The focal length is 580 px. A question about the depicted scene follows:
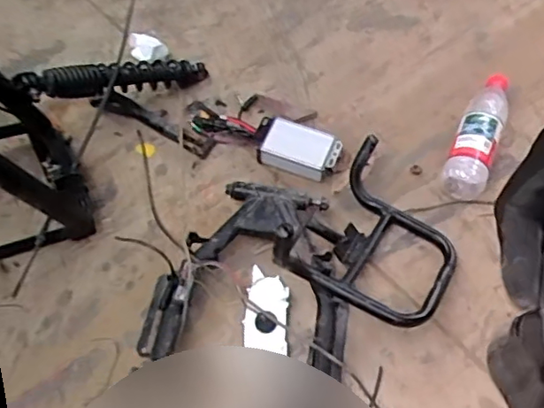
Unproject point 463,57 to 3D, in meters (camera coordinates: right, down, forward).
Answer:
(0.331, -0.253, 1.006)

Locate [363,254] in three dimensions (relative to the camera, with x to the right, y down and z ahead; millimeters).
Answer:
(126, 69, 792)

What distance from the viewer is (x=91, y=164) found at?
0.923 meters

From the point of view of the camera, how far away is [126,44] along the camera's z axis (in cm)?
101.3

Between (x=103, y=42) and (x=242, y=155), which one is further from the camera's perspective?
(x=103, y=42)

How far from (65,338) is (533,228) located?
655 millimetres

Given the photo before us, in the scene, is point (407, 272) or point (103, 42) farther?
point (103, 42)

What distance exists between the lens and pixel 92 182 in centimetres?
90.4

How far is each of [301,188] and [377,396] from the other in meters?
0.317

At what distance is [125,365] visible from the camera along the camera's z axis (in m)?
0.757

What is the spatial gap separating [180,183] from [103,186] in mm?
123

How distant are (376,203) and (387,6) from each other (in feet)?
1.411

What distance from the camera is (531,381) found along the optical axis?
0.275 m

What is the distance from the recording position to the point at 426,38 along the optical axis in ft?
3.365

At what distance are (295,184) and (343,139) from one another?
0.104 m

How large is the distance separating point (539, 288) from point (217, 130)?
0.684 metres

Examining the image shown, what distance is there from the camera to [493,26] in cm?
103.9

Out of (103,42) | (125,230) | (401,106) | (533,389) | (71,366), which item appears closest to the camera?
(533,389)

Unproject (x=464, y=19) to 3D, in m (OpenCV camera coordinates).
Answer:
(0.351, -0.336, 1.055)

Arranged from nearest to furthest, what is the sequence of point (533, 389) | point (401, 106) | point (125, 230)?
point (533, 389) → point (125, 230) → point (401, 106)

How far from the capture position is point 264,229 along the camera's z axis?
2.685 ft

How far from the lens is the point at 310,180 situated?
877 millimetres
